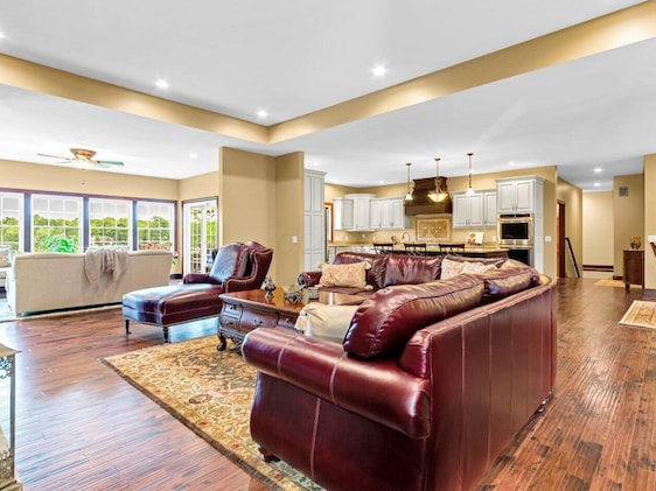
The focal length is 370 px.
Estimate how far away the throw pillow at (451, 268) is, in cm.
397.3
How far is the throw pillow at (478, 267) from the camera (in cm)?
369.7
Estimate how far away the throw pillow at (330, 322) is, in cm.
171.9
